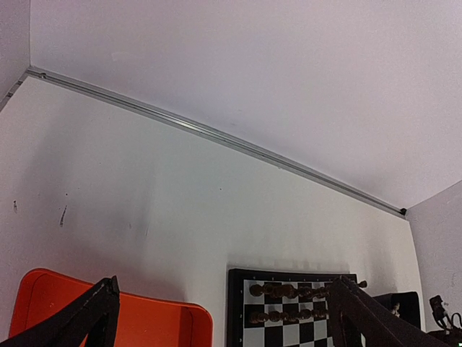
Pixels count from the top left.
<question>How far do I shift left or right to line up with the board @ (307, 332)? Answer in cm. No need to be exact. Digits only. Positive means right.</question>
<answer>12</answer>
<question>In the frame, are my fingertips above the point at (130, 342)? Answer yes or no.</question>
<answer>Yes</answer>
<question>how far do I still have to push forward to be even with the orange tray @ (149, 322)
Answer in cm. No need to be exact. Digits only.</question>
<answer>7</answer>
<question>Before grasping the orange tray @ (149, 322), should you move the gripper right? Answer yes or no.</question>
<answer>No</answer>
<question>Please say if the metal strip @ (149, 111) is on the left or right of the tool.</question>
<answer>left</answer>
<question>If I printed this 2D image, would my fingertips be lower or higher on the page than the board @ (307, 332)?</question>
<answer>Higher</answer>
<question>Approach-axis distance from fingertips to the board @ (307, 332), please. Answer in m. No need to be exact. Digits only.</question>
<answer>0.10</answer>
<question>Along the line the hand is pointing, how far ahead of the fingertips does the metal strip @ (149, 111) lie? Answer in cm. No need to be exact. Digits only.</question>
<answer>33</answer>
